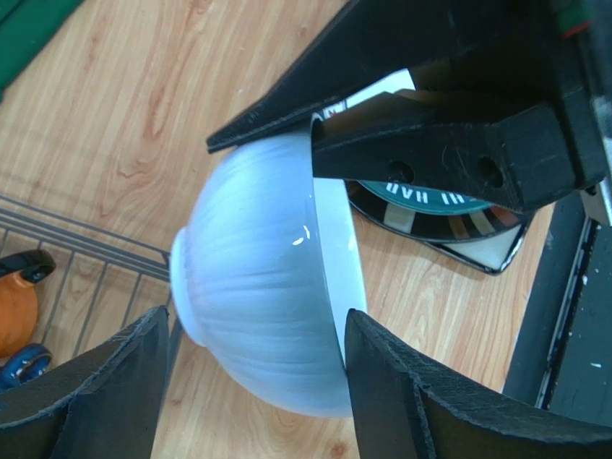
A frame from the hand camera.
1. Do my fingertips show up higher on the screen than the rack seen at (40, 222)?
no
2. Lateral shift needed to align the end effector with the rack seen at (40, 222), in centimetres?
left: 19.6
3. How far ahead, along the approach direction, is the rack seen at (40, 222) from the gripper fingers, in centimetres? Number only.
21.4
